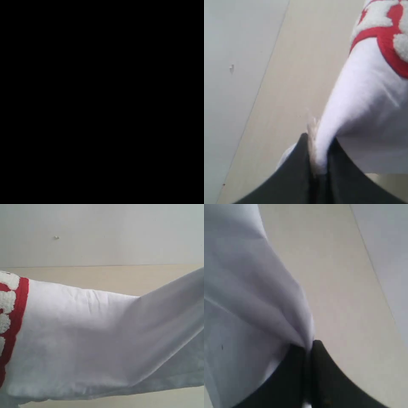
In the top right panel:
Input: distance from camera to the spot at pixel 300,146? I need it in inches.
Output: around 3.9 inches
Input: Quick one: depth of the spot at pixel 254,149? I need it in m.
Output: around 0.699 metres
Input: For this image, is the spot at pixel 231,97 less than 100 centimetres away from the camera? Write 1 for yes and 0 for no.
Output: 1
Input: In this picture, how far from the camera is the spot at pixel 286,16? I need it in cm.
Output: around 74.8 centimetres
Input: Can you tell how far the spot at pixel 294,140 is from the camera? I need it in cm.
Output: around 60.3 centimetres
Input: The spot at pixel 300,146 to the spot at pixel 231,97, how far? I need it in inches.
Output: around 24.9 inches
